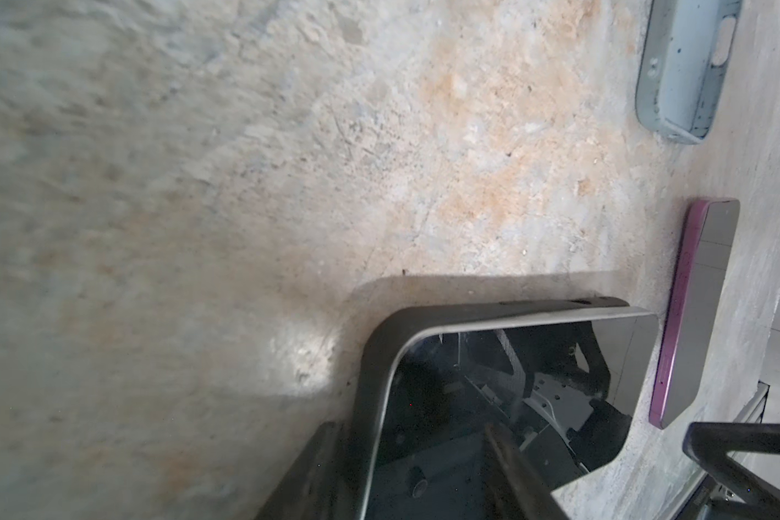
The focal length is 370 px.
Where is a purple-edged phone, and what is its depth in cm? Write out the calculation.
Location: (712, 213)
Opposite edges: (664, 428), (717, 199)
Span in the image = √((717 − 664)² + (428 − 199)²) = 235 px
Physical span ≈ 14.7 cm
Depth = focal length × physical span / span in the image = 370 × 14.7 / 235 = 23.1 cm
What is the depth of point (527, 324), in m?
0.115
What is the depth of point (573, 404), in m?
0.143
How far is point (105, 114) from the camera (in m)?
0.060
